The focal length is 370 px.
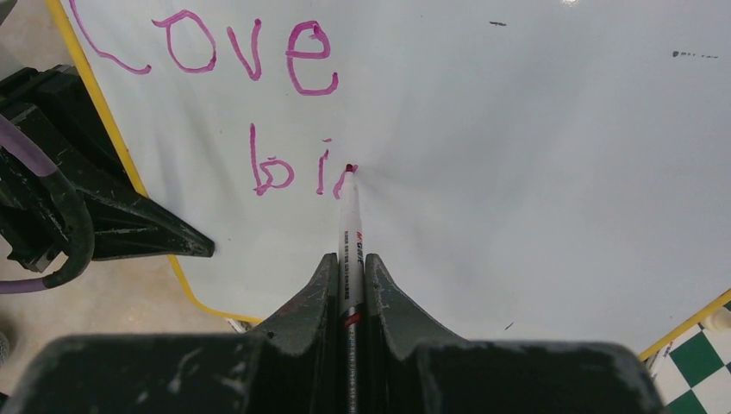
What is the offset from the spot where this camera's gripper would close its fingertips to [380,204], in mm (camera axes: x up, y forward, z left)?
(23, 52, -12)

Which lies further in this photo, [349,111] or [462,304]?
[462,304]

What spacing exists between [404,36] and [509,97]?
4.9 centimetres

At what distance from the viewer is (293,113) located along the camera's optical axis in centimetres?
16.9

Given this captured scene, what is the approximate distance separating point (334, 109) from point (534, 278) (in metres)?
0.158

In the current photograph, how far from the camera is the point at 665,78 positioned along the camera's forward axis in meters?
0.138

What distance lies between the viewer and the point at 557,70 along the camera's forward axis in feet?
0.463

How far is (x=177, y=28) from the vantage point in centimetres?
14.9

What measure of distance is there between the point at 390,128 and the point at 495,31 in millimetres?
57

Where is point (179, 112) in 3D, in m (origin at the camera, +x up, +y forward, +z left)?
(0.046, 0.177, 0.089)

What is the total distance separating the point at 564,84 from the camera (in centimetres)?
14.5

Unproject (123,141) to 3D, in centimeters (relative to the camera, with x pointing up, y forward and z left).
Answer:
(3.6, 19.4, 12.7)

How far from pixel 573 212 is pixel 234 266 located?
21.2 cm

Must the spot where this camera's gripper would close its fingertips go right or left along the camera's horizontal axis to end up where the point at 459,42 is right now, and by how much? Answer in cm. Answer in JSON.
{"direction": "right", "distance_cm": 3.9}

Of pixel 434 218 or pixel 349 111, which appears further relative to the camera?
pixel 434 218

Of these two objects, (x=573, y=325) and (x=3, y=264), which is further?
(x=3, y=264)

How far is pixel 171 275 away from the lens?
1.081 ft

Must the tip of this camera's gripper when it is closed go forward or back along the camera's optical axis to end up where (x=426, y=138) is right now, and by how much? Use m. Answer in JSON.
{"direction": "forward", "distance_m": 0.020}

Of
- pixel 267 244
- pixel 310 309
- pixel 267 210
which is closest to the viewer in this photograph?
pixel 310 309

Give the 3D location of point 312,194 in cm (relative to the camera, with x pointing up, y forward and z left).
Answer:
(0.8, 20.1, 2.9)

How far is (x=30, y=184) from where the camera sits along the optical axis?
18.7 centimetres

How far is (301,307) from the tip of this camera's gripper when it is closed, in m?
0.064

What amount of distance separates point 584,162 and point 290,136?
0.136 meters

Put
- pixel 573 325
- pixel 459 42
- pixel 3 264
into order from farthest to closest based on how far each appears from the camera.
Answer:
pixel 3 264
pixel 573 325
pixel 459 42

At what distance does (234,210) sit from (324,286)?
138 millimetres

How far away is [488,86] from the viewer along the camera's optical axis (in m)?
0.149

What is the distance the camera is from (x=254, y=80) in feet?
0.527
